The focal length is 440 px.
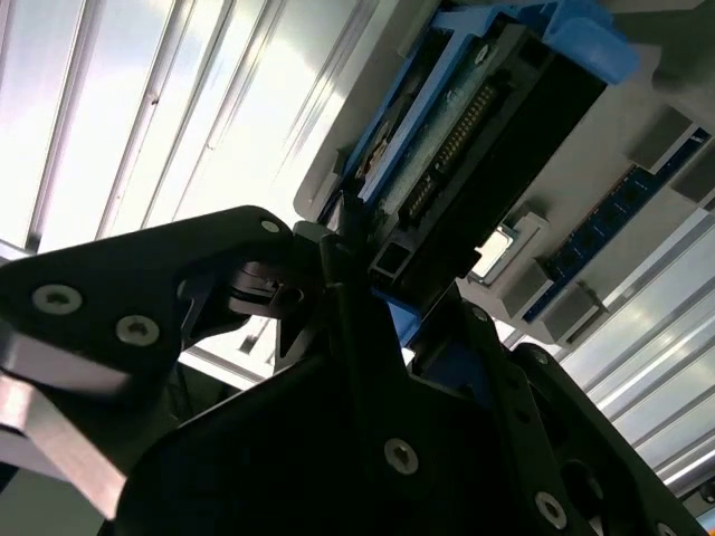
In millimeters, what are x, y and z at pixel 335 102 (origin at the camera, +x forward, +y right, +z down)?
(244, -11, -90)

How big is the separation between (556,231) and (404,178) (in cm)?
18.0

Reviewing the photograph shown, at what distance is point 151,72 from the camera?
240mm

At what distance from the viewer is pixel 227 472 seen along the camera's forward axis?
6.2 cm

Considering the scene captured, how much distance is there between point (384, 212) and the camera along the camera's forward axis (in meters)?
0.13

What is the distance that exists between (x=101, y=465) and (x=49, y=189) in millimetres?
278

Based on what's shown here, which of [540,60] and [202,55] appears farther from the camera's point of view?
[202,55]

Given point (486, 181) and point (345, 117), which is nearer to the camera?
point (486, 181)

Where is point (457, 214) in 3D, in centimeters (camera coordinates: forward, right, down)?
(10.6, 2.4, -1.2)

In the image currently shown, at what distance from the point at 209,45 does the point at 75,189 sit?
128 mm

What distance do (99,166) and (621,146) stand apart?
30.4cm

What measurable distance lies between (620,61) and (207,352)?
32.2 cm

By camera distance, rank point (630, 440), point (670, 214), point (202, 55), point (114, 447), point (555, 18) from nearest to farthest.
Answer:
point (114, 447) → point (555, 18) → point (202, 55) → point (670, 214) → point (630, 440)

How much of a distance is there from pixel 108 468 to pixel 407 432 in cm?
4.4

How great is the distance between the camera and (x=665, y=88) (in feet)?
0.36

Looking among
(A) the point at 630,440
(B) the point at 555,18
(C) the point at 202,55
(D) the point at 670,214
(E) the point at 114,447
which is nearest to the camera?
(E) the point at 114,447

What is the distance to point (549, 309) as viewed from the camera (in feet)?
0.96

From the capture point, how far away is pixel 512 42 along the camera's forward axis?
0.09 m

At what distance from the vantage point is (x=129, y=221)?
0.939 feet

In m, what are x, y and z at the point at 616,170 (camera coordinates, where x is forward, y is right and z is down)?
(0.248, 0.147, -0.053)

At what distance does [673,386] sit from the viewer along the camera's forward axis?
0.34 meters

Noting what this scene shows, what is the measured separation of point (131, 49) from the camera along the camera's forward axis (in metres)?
0.23

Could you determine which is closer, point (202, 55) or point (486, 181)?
point (486, 181)
